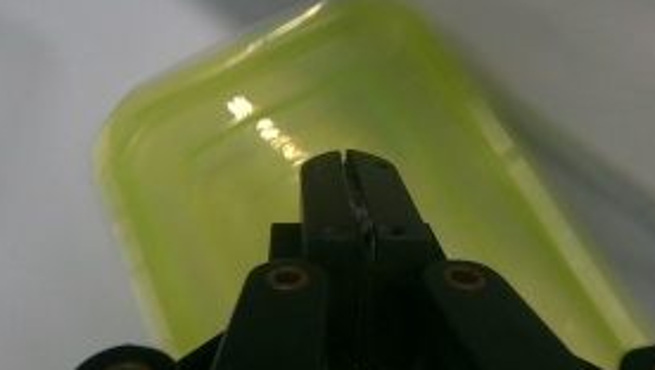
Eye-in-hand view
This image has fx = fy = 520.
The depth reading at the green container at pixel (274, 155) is 0.197 meters.
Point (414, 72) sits 0.204 meters from the camera.
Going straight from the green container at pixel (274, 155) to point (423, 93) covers 0.063 meters.
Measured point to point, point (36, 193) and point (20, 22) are 0.084 meters apart.
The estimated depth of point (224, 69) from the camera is 0.209 meters.
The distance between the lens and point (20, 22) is 0.223 meters.
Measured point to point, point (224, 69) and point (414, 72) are 0.077 meters apart.
